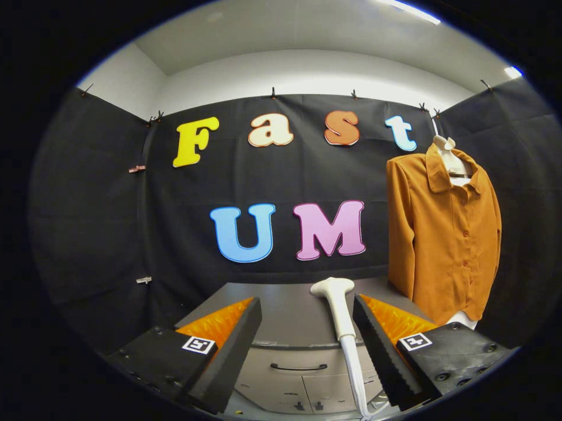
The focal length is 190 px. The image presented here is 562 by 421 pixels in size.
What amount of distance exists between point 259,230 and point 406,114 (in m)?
1.251

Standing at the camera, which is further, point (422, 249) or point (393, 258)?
point (393, 258)

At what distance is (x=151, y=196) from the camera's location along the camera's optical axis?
947 millimetres

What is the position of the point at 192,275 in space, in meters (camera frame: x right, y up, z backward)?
(-0.504, -0.398, -0.927)

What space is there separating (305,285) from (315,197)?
0.500 metres

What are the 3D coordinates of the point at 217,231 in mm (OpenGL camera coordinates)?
(-323, -119, -926)

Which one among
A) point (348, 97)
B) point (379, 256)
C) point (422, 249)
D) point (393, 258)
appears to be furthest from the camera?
point (348, 97)

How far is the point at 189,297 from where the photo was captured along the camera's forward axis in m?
0.924

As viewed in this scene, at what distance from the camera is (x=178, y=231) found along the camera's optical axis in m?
0.938

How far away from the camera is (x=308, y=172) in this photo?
91.2 centimetres

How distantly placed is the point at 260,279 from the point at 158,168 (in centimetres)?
92.8

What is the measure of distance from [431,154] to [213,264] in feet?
3.440

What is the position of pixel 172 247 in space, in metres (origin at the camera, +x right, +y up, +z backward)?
(-0.619, -0.227, -0.938)

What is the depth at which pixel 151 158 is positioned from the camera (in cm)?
95.6

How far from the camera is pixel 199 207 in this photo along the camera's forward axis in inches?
36.89

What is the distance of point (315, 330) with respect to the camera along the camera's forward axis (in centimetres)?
29.7

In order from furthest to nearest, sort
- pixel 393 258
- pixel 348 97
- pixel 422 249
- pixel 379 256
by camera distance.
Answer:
pixel 348 97, pixel 379 256, pixel 393 258, pixel 422 249

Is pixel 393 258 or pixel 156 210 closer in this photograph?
pixel 393 258

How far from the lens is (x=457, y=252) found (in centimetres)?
32.6

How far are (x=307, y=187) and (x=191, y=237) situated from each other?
2.209ft

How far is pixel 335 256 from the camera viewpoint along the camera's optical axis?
87.3cm

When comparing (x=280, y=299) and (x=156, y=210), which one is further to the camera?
(x=156, y=210)

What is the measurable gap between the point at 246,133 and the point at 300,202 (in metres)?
0.513
